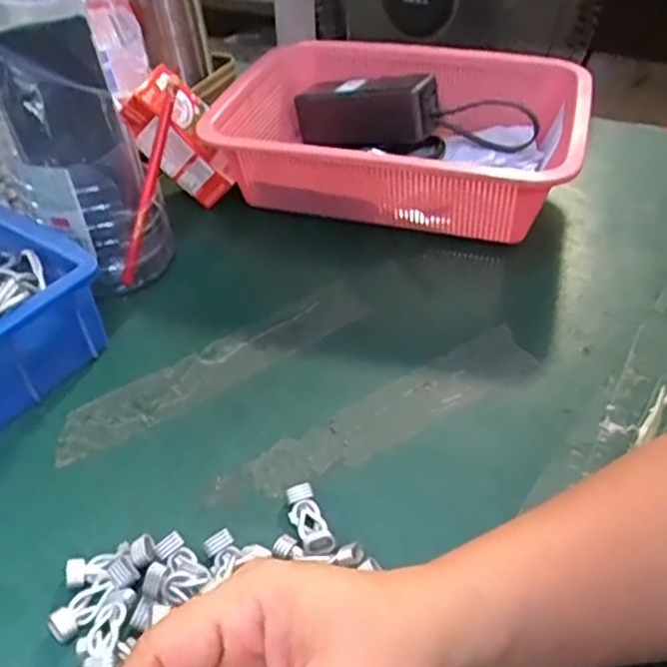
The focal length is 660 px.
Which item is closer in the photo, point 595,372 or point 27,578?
point 27,578

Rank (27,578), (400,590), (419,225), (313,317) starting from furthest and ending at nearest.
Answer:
(419,225) > (313,317) > (27,578) > (400,590)

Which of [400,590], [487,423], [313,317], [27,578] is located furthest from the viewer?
[313,317]

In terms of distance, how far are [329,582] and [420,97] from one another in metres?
0.451

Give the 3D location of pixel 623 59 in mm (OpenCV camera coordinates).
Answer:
(749, -708, 1710)

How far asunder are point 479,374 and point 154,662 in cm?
28.4

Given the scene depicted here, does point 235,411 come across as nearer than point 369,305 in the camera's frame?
Yes

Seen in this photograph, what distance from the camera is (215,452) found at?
0.393 meters

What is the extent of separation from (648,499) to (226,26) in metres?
1.876

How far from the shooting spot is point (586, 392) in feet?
1.358

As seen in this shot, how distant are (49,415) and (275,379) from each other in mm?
144

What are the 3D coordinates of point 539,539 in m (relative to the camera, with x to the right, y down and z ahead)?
(0.081, 0.081, 0.260)

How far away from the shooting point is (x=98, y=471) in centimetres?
38.8

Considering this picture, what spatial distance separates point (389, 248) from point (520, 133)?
163 millimetres

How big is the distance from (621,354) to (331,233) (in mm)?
250

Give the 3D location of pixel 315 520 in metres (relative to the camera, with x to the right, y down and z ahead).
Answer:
(-0.010, 0.100, 0.353)

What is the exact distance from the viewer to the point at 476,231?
51.7 centimetres

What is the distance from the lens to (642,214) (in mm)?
544

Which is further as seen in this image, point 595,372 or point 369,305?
point 369,305

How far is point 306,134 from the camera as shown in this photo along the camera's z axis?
2.052 ft

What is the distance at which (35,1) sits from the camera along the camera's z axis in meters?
0.446

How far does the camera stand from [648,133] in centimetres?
65.5

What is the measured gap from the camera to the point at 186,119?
56.7 centimetres
